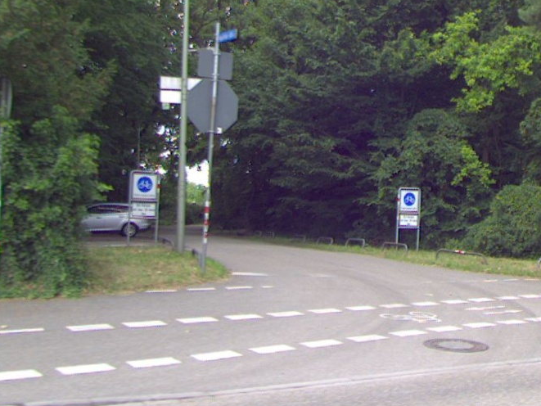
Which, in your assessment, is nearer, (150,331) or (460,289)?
(150,331)

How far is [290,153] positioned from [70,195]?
1797 centimetres

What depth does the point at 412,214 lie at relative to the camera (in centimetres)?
2343

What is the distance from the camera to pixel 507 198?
25.2m

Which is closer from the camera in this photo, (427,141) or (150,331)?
(150,331)

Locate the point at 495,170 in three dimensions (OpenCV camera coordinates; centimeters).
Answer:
(907, -124, 3161)

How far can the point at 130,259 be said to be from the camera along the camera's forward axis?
14.4 m

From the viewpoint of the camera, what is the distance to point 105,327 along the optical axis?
935 centimetres

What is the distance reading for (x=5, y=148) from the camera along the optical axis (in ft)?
37.8

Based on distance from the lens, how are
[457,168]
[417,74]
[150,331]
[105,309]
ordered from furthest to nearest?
[417,74] > [457,168] > [105,309] > [150,331]

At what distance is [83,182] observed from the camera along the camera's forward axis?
40.2ft

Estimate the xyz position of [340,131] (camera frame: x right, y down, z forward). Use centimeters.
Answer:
(319, -310, 3621)

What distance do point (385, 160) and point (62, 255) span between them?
17327 millimetres

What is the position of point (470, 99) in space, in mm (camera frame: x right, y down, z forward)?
(6621, -3287, 26079)

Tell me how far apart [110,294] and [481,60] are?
18.2m

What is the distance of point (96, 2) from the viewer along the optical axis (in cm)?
3203

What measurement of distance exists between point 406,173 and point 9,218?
57.8 feet

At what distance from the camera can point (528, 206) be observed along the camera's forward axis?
24426 millimetres

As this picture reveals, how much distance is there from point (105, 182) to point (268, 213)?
3876 cm

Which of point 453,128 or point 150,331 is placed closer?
point 150,331

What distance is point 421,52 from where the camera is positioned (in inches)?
1107

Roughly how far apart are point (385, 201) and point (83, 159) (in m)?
17.2

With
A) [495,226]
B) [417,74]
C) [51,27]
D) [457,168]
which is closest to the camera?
[51,27]
